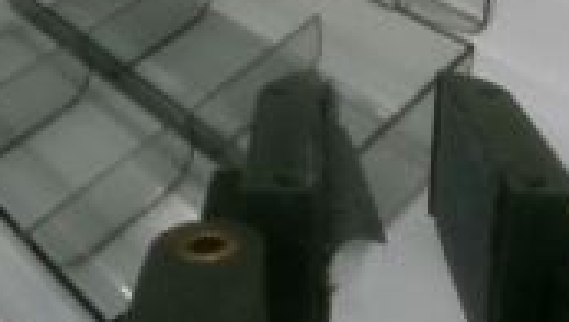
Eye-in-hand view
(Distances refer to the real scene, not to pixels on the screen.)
Operator: need distance pixel 406,271 to pixel 547,18
Robot: Approximately 0.126 meters
Operator: Quick one: depth of pixel 222,34?
Robot: Approximately 0.281 meters
Operator: Depth reading at pixel 185,37?
Robot: Approximately 0.283 meters
Operator: how far is pixel 498,60 from pixel 185,37 in real life
Robot: Approximately 0.121 meters
Operator: Which has the larger depth value, pixel 198,50 or pixel 162,146?
Robot: Pixel 198,50
Operator: How far away does pixel 406,271 sit from the point where this was shot?
Robot: Approximately 0.209 meters
Operator: At what distance from the camera does pixel 498,60 appear?
Robot: Approximately 0.259 meters
Operator: Could you work out the distance between pixel 198,50 and pixel 222,34?
Robot: Approximately 0.012 meters
